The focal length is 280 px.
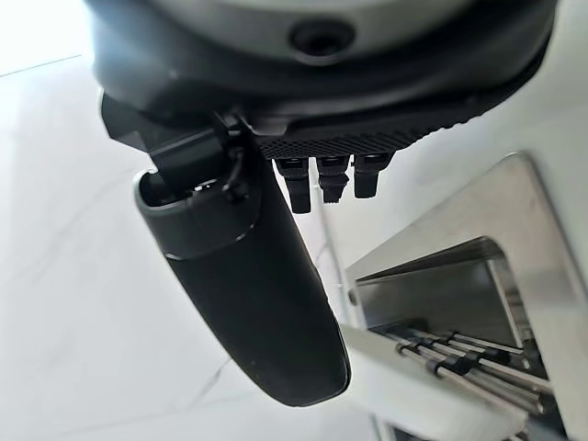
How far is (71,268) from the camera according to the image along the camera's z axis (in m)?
0.554

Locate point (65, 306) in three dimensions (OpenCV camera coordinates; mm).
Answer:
(-436, 146, 541)

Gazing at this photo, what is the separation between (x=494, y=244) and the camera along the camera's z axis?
0.403 ft

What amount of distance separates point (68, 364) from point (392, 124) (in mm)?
691

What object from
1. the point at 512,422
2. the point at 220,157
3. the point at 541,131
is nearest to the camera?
the point at 220,157

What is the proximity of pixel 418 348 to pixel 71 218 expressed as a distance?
66.1 centimetres

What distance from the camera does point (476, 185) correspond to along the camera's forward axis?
127mm

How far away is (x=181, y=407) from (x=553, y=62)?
2.062 feet

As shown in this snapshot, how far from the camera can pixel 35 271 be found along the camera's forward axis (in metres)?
0.556

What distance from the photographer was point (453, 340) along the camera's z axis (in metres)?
0.196

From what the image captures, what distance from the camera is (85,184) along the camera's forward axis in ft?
1.888

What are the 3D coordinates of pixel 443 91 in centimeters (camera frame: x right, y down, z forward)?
(2.8, -2.6, 5.3)

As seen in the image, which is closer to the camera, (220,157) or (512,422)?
(220,157)

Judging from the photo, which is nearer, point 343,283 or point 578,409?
point 578,409

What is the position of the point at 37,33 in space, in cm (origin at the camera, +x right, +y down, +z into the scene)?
(-50.1, -38.8, 54.0)

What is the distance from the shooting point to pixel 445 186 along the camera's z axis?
0.508 feet

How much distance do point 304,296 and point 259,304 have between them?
0.043ft

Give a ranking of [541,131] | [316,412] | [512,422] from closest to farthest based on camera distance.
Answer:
1. [541,131]
2. [512,422]
3. [316,412]

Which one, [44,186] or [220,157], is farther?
[44,186]

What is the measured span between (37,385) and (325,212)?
63.3 centimetres

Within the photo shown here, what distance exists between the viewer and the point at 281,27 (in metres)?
0.044

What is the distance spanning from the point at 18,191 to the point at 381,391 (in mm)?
776

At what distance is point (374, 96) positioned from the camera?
2.12 inches
